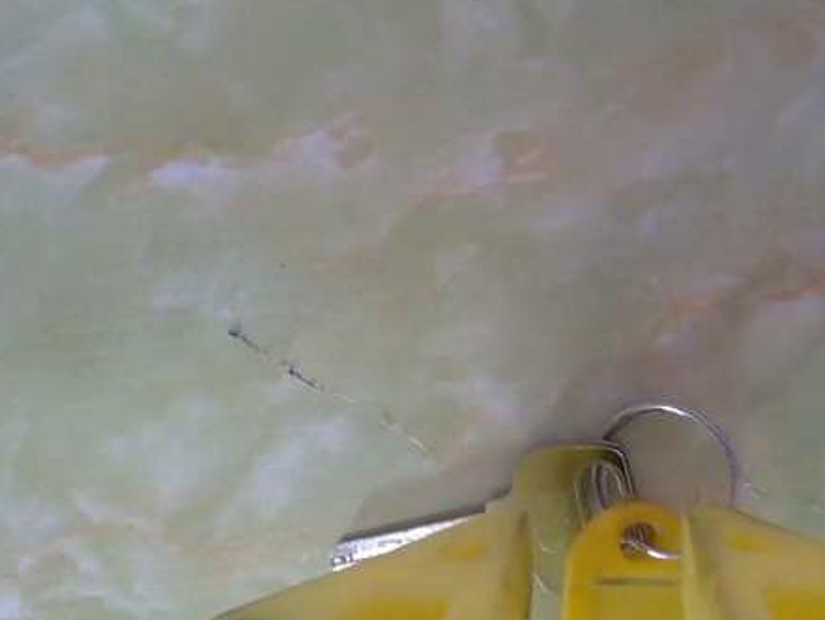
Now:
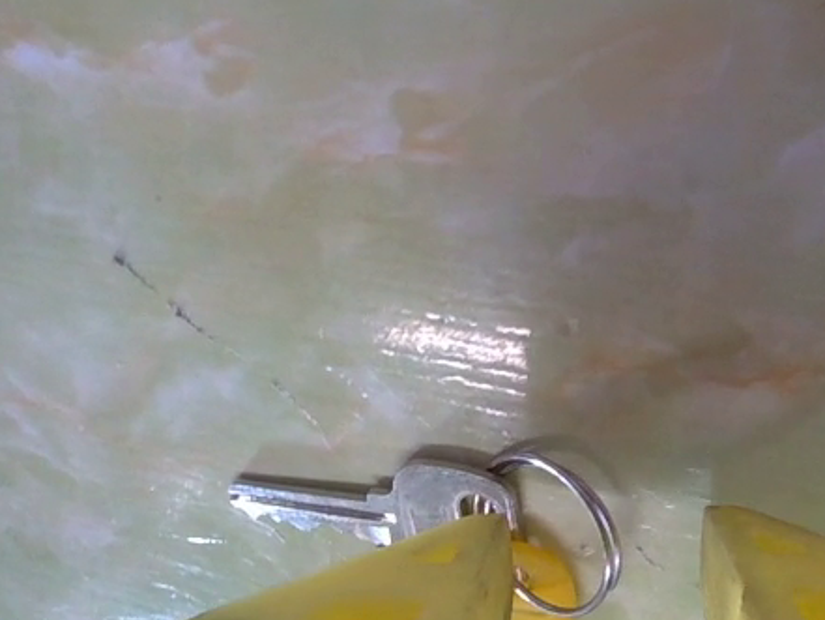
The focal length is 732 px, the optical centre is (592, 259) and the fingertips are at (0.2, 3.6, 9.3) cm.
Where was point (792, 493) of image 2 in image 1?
out of view
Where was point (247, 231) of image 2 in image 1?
[367, 274]
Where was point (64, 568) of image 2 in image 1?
out of view
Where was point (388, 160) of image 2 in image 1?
[492, 186]
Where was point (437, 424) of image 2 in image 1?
[548, 410]
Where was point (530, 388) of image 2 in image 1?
[628, 349]
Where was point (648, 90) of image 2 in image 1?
[681, 97]
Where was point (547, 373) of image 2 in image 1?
[640, 331]
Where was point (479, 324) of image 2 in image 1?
[578, 304]
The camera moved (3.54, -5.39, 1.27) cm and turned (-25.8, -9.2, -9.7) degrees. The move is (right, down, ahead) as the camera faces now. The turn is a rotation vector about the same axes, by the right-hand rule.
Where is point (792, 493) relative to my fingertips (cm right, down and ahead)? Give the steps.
Match in image 1: out of view, so can't triangulate
Estimated depth ≈ 9.6 cm
Right of the camera = (x - centre x) · depth / focal length = (792 - 592) · 9.6 / 732 = 2.6 cm
Down from the camera = (y - centre y) · depth / focal length = (493 - 259) · 9.6 / 732 = 3.1 cm
From the fingertips = (right, down, depth) - fingertips = (2.6, 3.1, 9.6) - (0.2, 3.6, 9.3) = (2.4, -0.5, 0.3) cm
If I closed now, would that point be between the fingertips? maybe
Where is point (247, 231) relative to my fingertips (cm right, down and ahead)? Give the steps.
Match in image 1: (367, 274)
Lens distortion: small
Without the rotation = (367, 274) rotated by (25.8, 9.2, 9.7) degrees = (505, -102)
Shift in y = -102 - 231 = -333 px
Pixels from centre = -102 - 259 = -361 px
Depth = (focal length · move down - pixels from centre · move ahead) / shift = (732 · (-5.39) - (-361) · 1.27) / (-333) = (-3945.48 - (-458.47)) / (-333) = -3487.01 / (-333) = 10.5 cm
Right of the camera = (x - centre x) · depth / focal length = (247 - 592) · 10.5 / 732 = -4.9 cm
Down from the camera = (y - centre y) · depth / focal length = (231 - 259) · 10.5 / 732 = -0.4 cm
From the fingertips = (right, down, depth) - fingertips = (-4.9, -0.4, 10.5) - (0.2, 3.6, 9.3) = (-5.1, -4.0, 1.2) cm
If I closed now, would that point be between the fingertips? no
